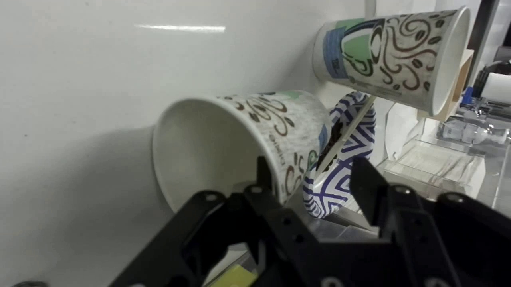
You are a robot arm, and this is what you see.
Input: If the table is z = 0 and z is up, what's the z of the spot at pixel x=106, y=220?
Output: 0.0 cm.
